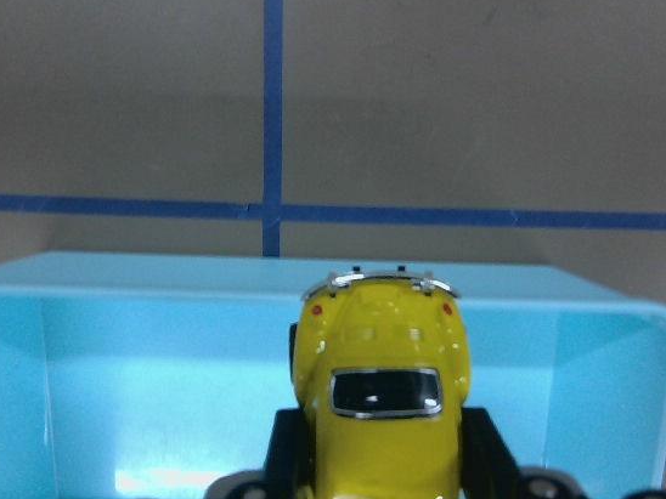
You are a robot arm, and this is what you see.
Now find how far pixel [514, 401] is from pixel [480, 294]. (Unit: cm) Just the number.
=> 13.1
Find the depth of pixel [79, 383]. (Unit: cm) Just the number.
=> 34.0
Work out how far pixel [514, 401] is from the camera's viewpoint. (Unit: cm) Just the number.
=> 33.5
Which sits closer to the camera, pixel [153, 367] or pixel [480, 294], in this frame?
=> pixel [480, 294]
